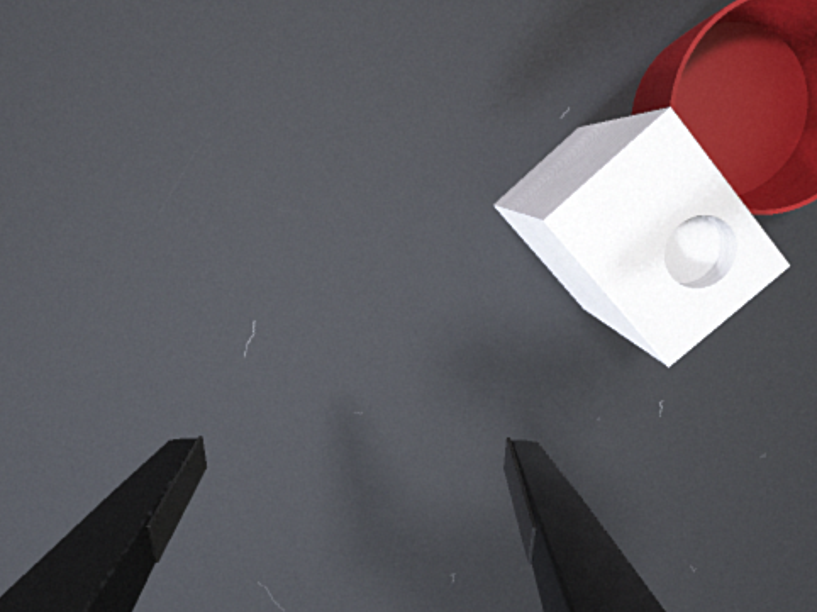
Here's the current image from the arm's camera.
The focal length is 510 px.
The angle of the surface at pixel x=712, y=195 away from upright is 90 degrees.
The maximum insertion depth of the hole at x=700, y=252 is 0.8 cm.
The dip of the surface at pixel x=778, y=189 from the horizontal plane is 84 degrees.
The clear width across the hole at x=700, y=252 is 2.2 cm.
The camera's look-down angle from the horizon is 75 degrees.
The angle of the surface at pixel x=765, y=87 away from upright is 90 degrees.
